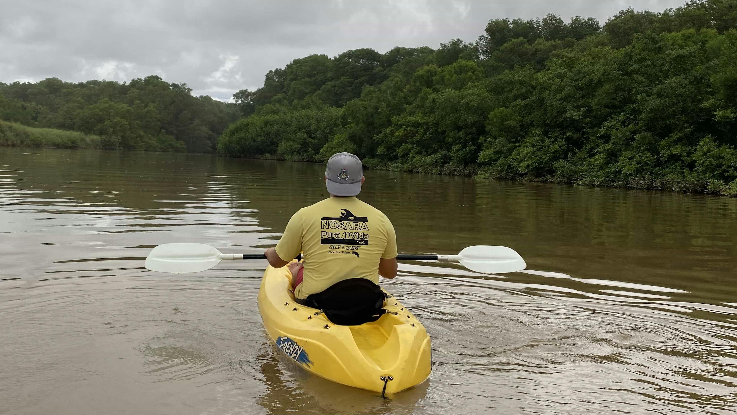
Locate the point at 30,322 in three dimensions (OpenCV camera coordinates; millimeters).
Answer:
(-2797, 954, 5279)

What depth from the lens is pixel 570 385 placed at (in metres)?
4.35

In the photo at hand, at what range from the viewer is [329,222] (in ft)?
15.4

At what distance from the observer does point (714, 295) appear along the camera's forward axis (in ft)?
23.6

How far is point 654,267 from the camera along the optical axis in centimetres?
886

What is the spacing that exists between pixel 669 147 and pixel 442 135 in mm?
19116

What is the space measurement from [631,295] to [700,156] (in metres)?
24.0

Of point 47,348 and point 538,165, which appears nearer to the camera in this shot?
point 47,348

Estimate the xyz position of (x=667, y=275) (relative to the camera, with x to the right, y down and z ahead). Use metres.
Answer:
(3.75, 0.85, 8.36)

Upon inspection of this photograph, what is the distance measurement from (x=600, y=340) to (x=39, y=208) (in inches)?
445

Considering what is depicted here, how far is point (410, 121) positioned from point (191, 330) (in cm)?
4500

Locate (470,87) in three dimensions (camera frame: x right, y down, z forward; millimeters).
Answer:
(7419, -8744, 47257)

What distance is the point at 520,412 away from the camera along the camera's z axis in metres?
3.89

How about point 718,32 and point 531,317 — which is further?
point 718,32

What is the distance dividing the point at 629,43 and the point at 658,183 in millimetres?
25710

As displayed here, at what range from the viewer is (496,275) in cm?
809

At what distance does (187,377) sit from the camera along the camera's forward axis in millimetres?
4267

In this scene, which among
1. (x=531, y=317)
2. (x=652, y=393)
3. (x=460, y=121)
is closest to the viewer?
(x=652, y=393)

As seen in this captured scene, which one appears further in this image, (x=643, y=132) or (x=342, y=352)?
(x=643, y=132)

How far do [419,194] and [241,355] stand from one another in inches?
688

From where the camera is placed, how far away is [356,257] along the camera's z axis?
15.5 feet

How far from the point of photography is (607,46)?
149 ft

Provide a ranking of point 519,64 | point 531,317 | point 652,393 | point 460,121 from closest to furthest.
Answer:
point 652,393 < point 531,317 < point 460,121 < point 519,64
